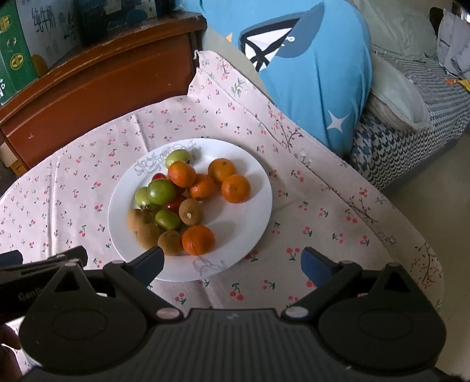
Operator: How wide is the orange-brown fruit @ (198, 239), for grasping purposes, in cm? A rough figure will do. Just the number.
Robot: 3
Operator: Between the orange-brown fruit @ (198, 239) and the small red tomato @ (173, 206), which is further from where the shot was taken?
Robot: small red tomato
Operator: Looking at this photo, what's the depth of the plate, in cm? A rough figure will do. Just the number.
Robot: 24
